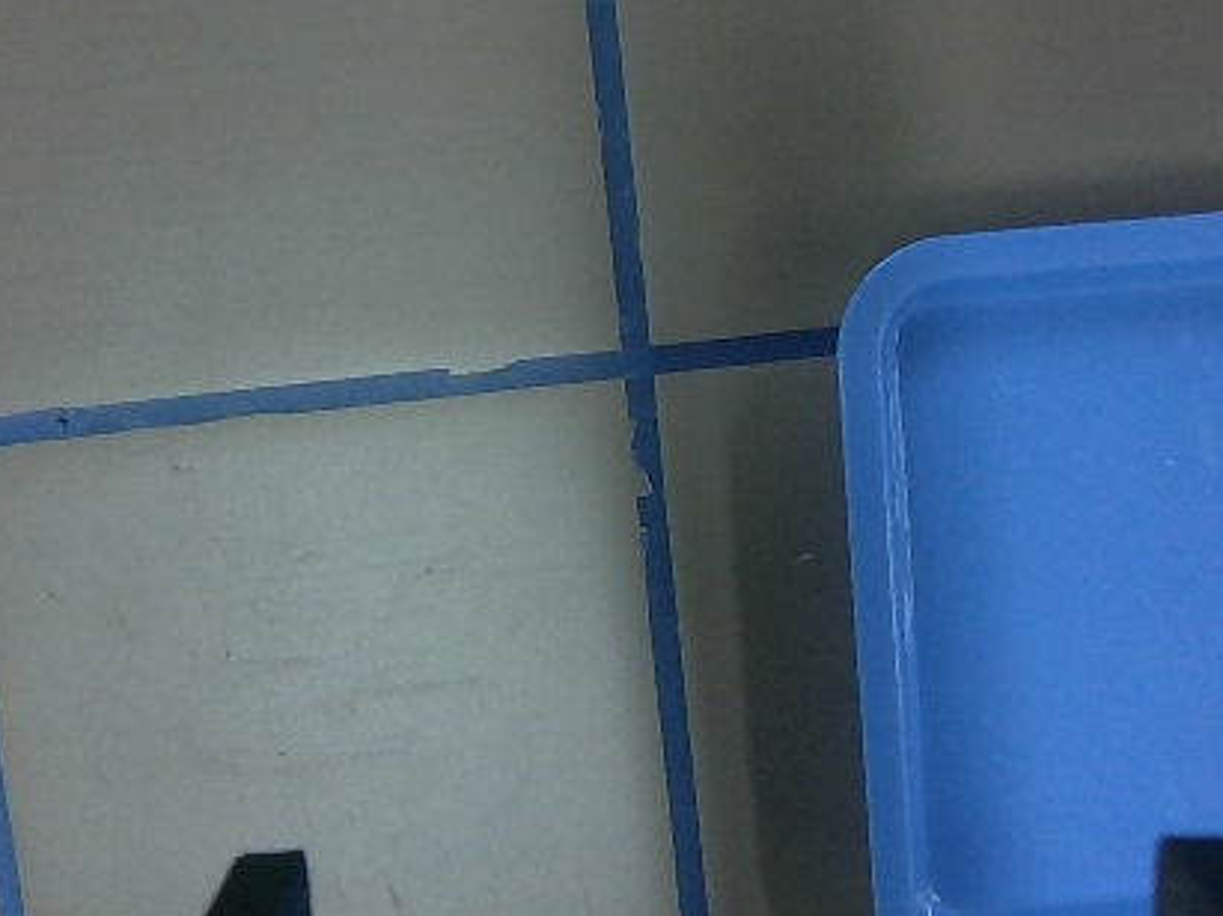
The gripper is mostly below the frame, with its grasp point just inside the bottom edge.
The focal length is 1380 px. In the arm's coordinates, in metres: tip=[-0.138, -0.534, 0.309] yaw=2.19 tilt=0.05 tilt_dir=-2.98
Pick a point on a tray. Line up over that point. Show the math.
Tray: pixel (1099, 411)
Spot straight below the gripper: (638, 485)
Gap right in the picture ≈ 0.158 m
Gap up in the picture ≈ 0.022 m
Picture right, in the arm's axes = (cos(yaw), sin(yaw)) = (cos(2.19), sin(2.19)) = (-0.580, 0.814)
Picture up, in the arm's axes = (-sin(yaw), cos(yaw)) = (-0.814, -0.580)
Move = gap right × picture right + gap up × picture up = 0.158 × (-0.580, 0.814) + 0.022 × (-0.814, -0.580) = (-0.110, 0.116) m
Target = tip + move = (-0.138, -0.534) + (-0.110, 0.116) = (-0.248, -0.418) m
Length of the move = √((-0.110)² + 0.116²) = 0.160 m
Lined up already (within 0.02 m)? 0.160 ≥ 0.02, so no
